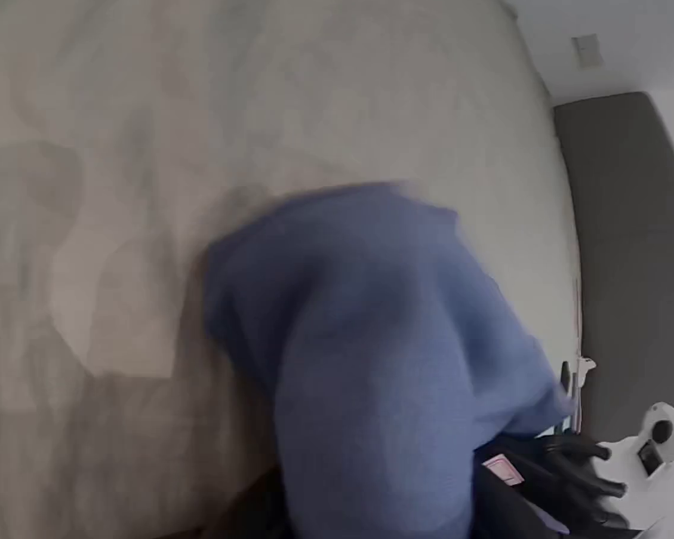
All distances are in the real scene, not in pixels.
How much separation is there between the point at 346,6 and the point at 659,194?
135.3cm

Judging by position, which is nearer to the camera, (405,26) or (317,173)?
(317,173)

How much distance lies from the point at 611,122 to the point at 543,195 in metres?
1.041

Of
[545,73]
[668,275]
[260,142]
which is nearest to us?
[260,142]

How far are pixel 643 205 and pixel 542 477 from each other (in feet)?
4.209

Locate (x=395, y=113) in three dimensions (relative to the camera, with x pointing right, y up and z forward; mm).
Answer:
(30, 86, 172)

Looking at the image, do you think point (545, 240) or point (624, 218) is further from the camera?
point (624, 218)

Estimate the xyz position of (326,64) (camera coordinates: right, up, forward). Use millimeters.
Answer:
(-7, 90, 134)

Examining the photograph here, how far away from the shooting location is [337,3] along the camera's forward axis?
5.70 inches

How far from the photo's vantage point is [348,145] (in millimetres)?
139

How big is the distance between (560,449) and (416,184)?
18.0 cm

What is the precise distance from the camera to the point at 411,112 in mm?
186

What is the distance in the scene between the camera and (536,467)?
0.147m

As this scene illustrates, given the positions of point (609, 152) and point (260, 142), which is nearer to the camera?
point (260, 142)

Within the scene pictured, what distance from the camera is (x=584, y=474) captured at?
135mm

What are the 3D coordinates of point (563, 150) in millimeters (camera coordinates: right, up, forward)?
(941, 536, 1181)

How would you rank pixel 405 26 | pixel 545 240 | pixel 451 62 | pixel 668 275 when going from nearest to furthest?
1. pixel 405 26
2. pixel 451 62
3. pixel 545 240
4. pixel 668 275

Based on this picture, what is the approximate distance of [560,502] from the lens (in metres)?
0.130

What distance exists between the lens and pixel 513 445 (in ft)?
0.530

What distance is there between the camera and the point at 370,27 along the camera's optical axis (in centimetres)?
16.6

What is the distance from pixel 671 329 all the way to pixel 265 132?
1.233 m

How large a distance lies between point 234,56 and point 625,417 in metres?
1.211

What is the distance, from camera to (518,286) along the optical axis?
1.070 feet
